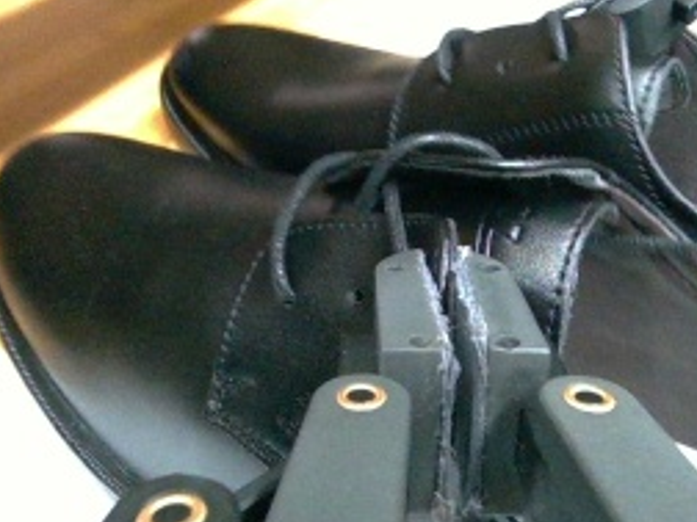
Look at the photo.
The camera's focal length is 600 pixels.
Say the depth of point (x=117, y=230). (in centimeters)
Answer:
approximately 17.9 centimeters
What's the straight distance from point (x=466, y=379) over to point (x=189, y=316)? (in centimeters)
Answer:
approximately 9.0 centimeters
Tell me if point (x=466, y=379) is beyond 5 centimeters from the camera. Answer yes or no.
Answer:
yes
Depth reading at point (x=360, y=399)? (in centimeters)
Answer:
approximately 7.3 centimeters
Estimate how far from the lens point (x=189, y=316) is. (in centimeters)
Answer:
approximately 15.3 centimeters
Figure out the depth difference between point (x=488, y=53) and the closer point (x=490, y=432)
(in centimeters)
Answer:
approximately 8.6 centimeters
